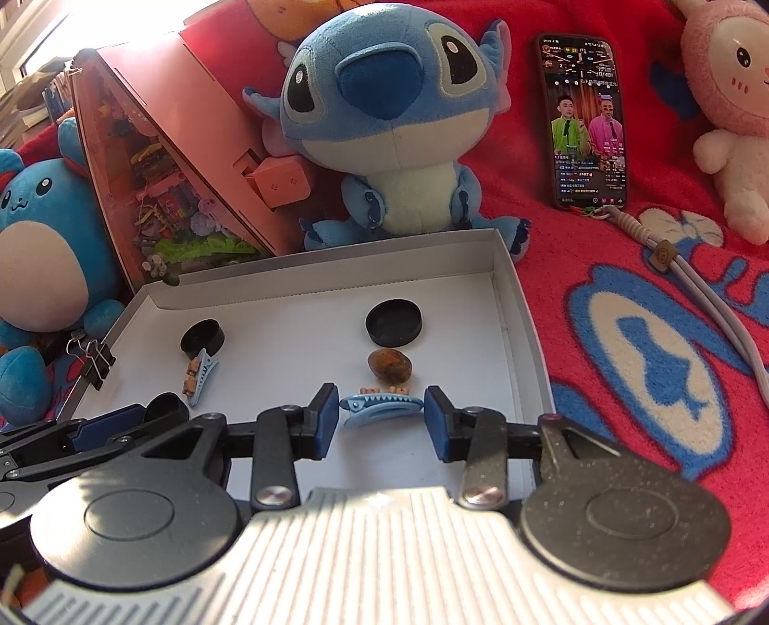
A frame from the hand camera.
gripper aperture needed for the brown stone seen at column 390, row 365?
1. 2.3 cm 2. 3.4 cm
1
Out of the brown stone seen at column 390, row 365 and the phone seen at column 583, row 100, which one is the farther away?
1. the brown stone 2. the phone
2
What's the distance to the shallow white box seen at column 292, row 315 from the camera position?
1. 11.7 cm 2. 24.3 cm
2
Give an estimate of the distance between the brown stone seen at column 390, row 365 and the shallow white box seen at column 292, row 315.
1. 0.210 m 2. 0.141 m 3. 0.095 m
3
